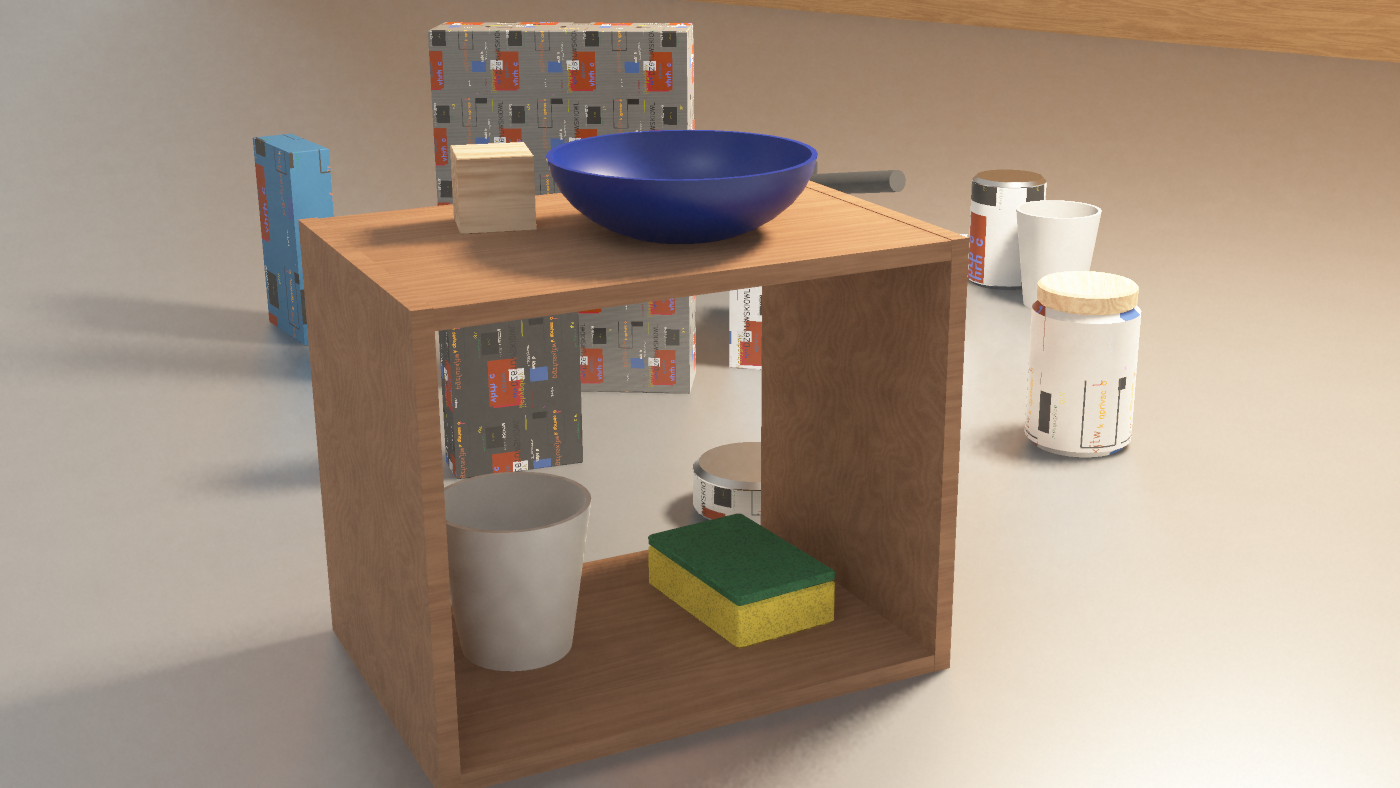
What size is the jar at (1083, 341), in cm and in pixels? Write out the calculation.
Actual span ~ 13.9 cm
Edge pixels: (1077, 456), (1088, 271)
Span in the image = sqrt((1088 - 1077)**2 + (456 - 271)**2) = 185 px
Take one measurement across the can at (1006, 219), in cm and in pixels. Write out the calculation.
Actual span ~ 11.9 cm
Edge pixels: (1004, 289), (1009, 170)
Span in the image = sqrt((1009 - 1004)**2 + (289 - 170)**2) = 119 px
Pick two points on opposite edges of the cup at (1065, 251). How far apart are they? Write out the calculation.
Actual span ~ 6.8 cm
Edge pixels: (1020, 255), (1093, 249)
Span in the image = sqrt((1093 - 1020)**2 + (255 - 249)**2) = 73 px
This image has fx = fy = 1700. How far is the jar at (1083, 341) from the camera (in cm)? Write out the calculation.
Distance from the camera = focal length * actual span / span in the image = 1700 * 13.9 / 185 = 127.7 cm
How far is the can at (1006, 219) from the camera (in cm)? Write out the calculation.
Distance from the camera = focal length * actual span / span in the image = 1700 * 11.9 / 119 = 170.0 cm
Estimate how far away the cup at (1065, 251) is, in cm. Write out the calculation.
Distance from the camera = focal length * actual span / span in the image = 1700 * 6.8 / 73 = 158.4 cm
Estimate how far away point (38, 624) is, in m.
1.01
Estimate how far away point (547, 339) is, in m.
1.22
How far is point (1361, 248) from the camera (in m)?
1.87
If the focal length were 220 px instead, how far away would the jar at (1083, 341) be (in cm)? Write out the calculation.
Distance from the camera = focal length * actual span / span in the image = 220 * 13.9 / 185 = 16.5 cm
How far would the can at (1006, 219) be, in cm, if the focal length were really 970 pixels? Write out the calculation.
Distance from the camera = focal length * actual span / span in the image = 970 * 11.9 / 119 = 97.0 cm
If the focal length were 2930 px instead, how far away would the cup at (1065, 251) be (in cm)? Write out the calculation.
Distance from the camera = focal length * actual span / span in the image = 2930 * 6.8 / 73 = 272.9 cm
